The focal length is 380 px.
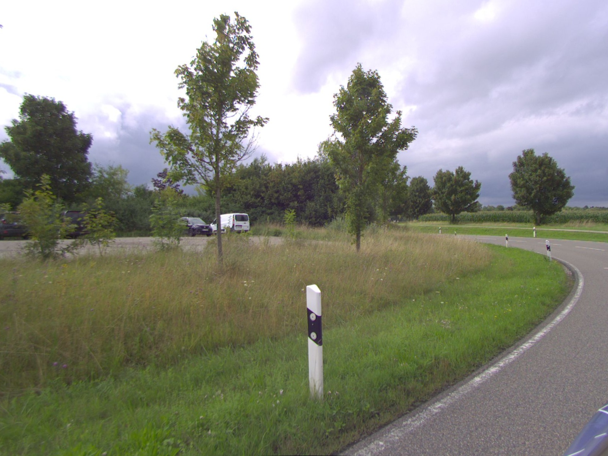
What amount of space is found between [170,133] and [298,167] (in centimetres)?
2993

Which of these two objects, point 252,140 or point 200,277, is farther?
point 252,140

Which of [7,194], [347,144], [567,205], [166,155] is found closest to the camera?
[166,155]

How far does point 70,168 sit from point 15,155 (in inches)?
145

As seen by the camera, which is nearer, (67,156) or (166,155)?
(166,155)

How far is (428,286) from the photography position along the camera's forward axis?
33.3 ft

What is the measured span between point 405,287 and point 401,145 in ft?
21.7

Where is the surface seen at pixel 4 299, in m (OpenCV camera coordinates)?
(-4.86, 1.12, 6.19)

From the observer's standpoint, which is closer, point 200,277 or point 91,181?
point 200,277

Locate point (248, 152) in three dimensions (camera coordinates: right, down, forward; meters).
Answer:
(-1.48, -1.93, 10.06)

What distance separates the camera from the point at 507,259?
60.5ft

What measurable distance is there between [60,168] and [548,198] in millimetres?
57299

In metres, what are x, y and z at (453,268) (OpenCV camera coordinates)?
(4.67, 1.21, 11.69)

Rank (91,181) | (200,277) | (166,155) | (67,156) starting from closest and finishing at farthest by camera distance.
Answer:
(200,277), (166,155), (67,156), (91,181)

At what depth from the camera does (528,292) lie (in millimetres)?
8408

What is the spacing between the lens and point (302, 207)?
38.5 meters

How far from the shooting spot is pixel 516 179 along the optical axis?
54.0 meters

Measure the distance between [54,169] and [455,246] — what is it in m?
31.0

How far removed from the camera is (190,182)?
31.0ft

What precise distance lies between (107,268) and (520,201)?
5781 cm

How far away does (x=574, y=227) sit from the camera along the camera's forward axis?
4391cm

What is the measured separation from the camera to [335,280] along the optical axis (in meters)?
9.01

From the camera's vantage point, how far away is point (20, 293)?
257 inches
